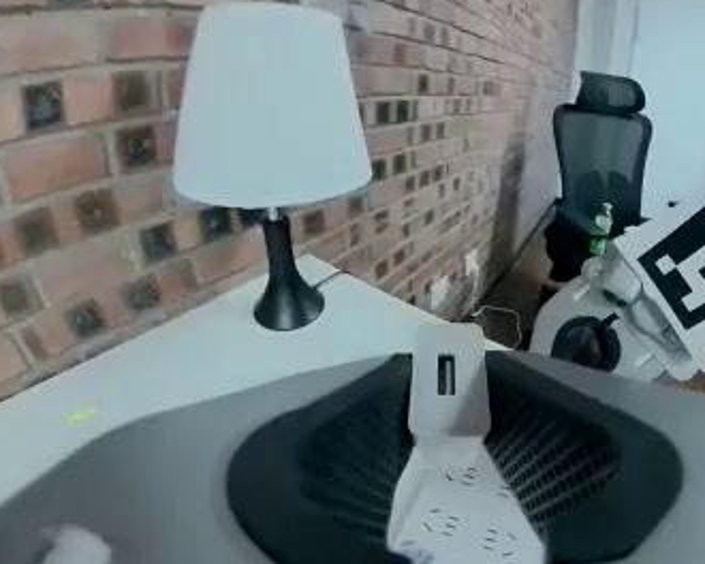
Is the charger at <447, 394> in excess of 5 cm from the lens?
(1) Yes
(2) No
(1) Yes

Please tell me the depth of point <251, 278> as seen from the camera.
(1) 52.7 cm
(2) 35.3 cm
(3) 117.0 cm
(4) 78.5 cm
(1) 52.7 cm

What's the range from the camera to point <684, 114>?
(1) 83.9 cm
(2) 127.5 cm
(2) 127.5 cm

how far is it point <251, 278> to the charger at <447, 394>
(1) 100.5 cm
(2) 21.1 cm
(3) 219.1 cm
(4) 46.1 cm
(4) 46.1 cm

